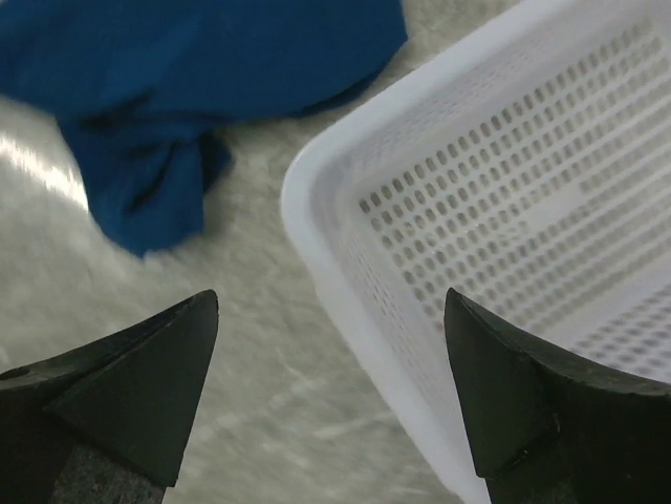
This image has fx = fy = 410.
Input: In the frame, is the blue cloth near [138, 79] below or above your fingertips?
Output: above
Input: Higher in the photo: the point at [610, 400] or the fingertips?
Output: the fingertips
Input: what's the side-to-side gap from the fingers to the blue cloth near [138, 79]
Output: left 0.11 m
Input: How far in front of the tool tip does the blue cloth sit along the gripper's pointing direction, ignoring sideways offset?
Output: 0.13 m
